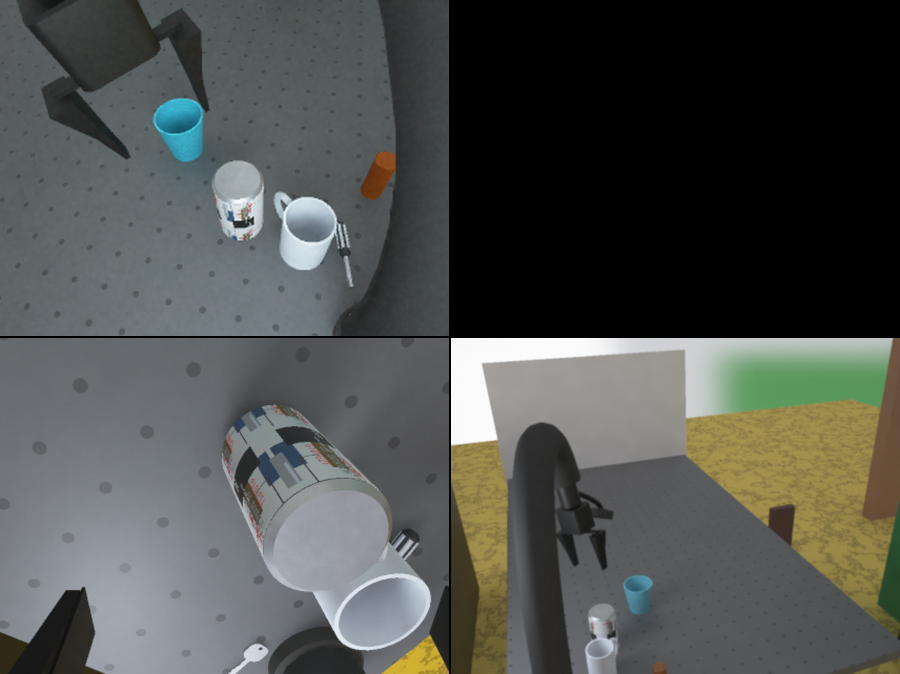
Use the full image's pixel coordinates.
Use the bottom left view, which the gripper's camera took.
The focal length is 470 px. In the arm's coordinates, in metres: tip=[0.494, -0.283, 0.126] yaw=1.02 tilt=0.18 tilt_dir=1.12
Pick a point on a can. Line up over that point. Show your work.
Can: at (304, 501)
Going straight down, the gripper lands at: (179, 394)
Error right in the image ≈ 0.044 m
Error up in the image ≈ -0.018 m
Image right, in the arm's axes = (cos(yaw), sin(yaw)) = (cos(1.02), sin(1.02)) = (0.523, 0.852)
Image up, in the arm's axes = (-sin(yaw), cos(yaw)) = (-0.852, 0.523)
Move = error right * image right + error up * image up = 0.044 * (0.523, 0.852) + (-0.018) * (-0.852, 0.523) = (0.038, 0.028) m
Goal = tip + move = (0.494, -0.283) + (0.038, 0.028) = (0.532, -0.255) m
Distance to move = sqrt(0.038^2 + 0.028^2) = 0.047 m
Lined up to begin with (within 0.02 m)? 0.047 >= 0.02, so no
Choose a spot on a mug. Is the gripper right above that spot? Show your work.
Mug: at (378, 604)
Going straight down, the gripper lands at: (179, 394)
Error right in the image ≈ 0.134 m
Error up in the image ≈ -0.147 m
Image right, in the arm's axes = (cos(yaw), sin(yaw)) = (cos(1.02), sin(1.02)) = (0.523, 0.852)
Image up, in the arm's axes = (-sin(yaw), cos(yaw)) = (-0.852, 0.523)
Move = error right * image right + error up * image up = 0.134 * (0.523, 0.852) + (-0.147) * (-0.852, 0.523) = (0.195, 0.037) m
Goal = tip + move = (0.494, -0.283) + (0.195, 0.037) = (0.689, -0.246) m
Distance to move = sqrt(0.195^2 + 0.037^2) = 0.198 m
Lined up (within 0.02 m)? 0.198 >= 0.02, so no
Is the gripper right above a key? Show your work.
Key: at (250, 655)
Going straight down, the gripper lands at: (179, 394)
Error right in the image ≈ 0.053 m
Error up in the image ≈ -0.243 m
Image right, in the arm's axes = (cos(yaw), sin(yaw)) = (cos(1.02), sin(1.02)) = (0.523, 0.852)
Image up, in the arm's axes = (-sin(yaw), cos(yaw)) = (-0.852, 0.523)
Move = error right * image right + error up * image up = 0.053 * (0.523, 0.852) + (-0.243) * (-0.852, 0.523) = (0.235, -0.082) m
Goal = tip + move = (0.494, -0.283) + (0.235, -0.082) = (0.729, -0.365) m
Distance to move = sqrt(0.235^2 + (-0.082)^2) = 0.249 m
Lined up (within 0.02 m)? 0.249 >= 0.02, so no
